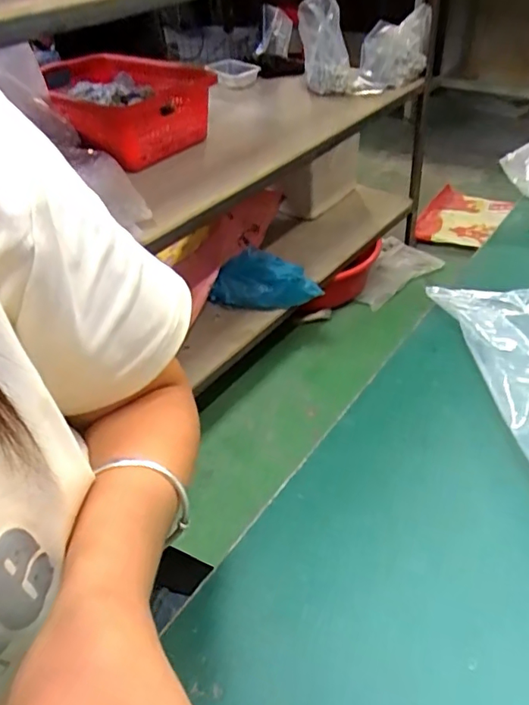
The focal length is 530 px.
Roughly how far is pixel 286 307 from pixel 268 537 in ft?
3.427

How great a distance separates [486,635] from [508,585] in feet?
0.118

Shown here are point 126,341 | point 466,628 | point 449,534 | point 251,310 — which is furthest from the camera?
point 251,310

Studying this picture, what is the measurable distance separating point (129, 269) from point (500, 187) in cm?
210.8

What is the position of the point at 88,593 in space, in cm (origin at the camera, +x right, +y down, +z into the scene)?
(-6.1, 8.4, 18.5)

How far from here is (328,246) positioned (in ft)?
5.554

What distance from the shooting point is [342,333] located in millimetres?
1673

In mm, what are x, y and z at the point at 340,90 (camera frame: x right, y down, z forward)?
(209, -720, 1467)

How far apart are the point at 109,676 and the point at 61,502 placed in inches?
4.04

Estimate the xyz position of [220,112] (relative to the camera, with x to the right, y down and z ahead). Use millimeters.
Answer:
(-114, -617, 1372)

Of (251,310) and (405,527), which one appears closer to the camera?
(405,527)

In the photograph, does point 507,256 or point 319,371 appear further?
point 319,371

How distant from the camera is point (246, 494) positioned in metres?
1.281

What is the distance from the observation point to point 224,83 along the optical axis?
153.7 cm

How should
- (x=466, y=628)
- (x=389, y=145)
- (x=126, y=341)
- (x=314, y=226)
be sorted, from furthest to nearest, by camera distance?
(x=389, y=145) → (x=314, y=226) → (x=466, y=628) → (x=126, y=341)

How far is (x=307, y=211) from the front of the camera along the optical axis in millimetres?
1717

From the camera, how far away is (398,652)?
1.016 ft

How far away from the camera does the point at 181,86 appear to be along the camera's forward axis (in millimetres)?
1268

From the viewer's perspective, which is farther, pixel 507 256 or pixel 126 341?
pixel 507 256

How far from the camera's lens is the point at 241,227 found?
4.998 feet

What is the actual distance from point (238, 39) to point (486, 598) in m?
2.815

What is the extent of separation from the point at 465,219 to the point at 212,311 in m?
1.135

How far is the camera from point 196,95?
4.157ft
